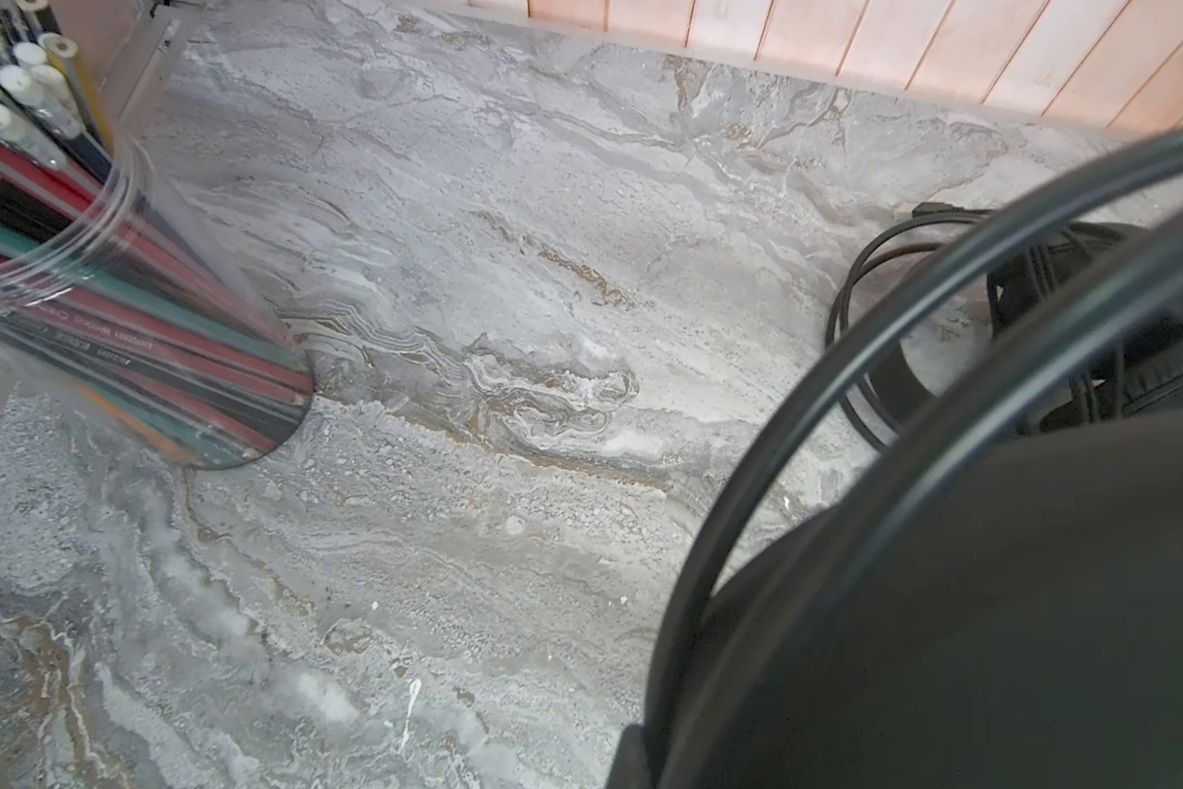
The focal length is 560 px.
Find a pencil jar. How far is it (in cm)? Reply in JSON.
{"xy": [69, 256], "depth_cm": 17.5}
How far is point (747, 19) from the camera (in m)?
0.475
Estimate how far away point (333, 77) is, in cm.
39.8
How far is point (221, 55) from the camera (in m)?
0.390
